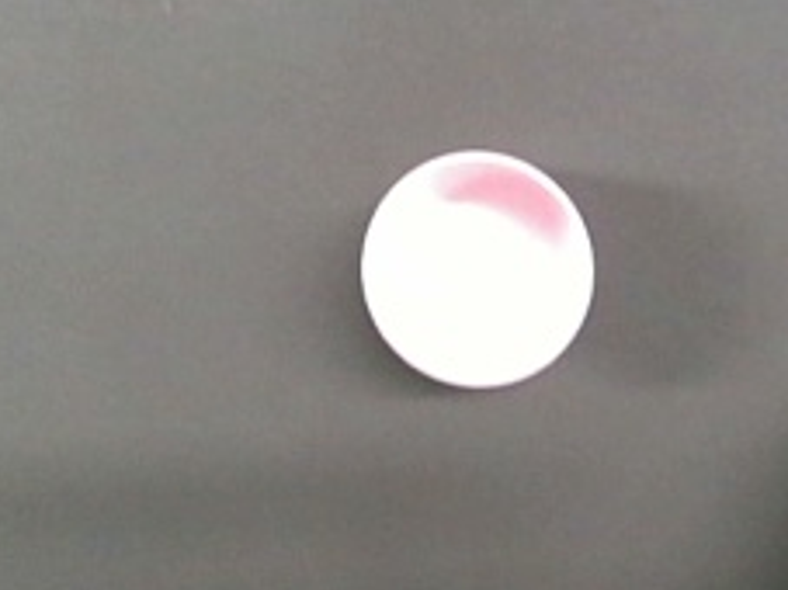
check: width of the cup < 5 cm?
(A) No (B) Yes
A
